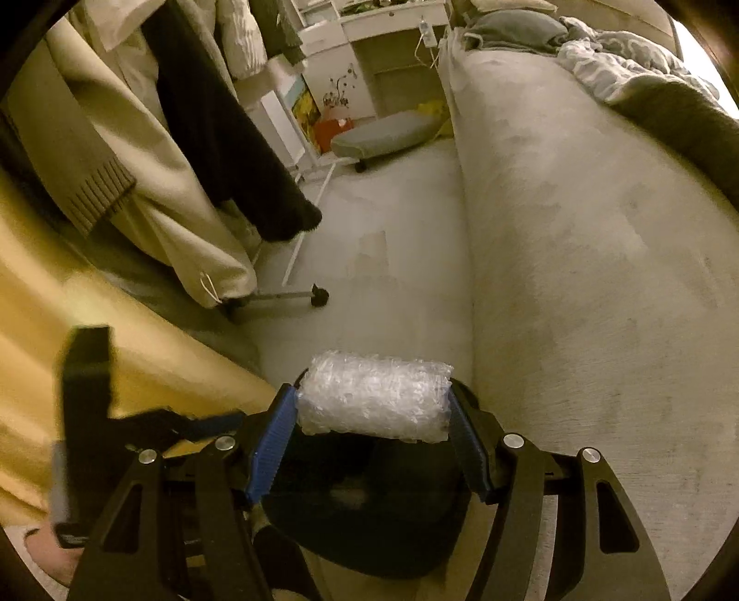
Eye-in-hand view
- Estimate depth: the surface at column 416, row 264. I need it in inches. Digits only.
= 28.4
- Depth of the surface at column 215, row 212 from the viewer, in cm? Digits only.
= 38.4
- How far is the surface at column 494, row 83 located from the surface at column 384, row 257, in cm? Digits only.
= 52.8
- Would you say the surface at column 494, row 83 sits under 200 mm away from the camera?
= No.
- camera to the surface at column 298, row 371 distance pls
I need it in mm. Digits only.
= 662
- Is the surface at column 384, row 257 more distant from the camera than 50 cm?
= Yes.
